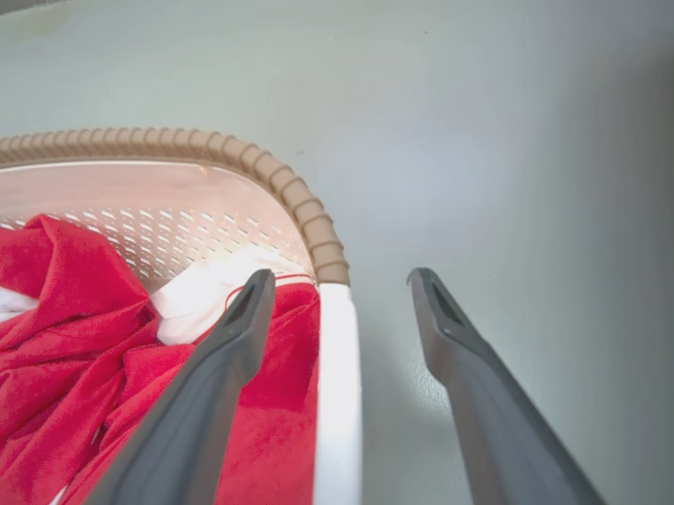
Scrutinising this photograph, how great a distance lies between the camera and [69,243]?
0.166 meters

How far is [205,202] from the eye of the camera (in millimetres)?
160

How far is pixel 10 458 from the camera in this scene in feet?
0.567

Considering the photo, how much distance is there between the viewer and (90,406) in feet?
0.607

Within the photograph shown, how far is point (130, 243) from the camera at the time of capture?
0.193m

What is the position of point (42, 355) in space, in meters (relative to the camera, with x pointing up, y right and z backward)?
(-0.056, -0.159, -0.179)

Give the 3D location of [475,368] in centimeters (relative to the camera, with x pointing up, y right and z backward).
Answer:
(-2.5, 3.0, -7.5)

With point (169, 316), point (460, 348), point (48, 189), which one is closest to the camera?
point (460, 348)

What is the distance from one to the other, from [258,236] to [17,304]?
15.0 cm

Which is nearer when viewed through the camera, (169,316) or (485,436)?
(485,436)

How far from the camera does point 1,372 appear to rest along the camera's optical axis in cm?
17.2

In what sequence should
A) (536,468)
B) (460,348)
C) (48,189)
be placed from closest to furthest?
(536,468), (460,348), (48,189)

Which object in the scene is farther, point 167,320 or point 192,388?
point 167,320

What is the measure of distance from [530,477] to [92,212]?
202 mm

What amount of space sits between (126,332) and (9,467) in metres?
0.087

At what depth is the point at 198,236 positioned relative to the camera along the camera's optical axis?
0.607 ft

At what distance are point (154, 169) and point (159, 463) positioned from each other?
122 mm

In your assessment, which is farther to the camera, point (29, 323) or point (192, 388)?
point (29, 323)

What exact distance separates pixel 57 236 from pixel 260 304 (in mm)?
140

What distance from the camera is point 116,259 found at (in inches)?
7.33

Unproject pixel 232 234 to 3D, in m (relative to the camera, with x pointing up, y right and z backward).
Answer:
(0.009, -0.053, -0.175)

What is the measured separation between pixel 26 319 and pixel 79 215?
0.063 metres

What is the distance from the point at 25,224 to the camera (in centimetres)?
17.6
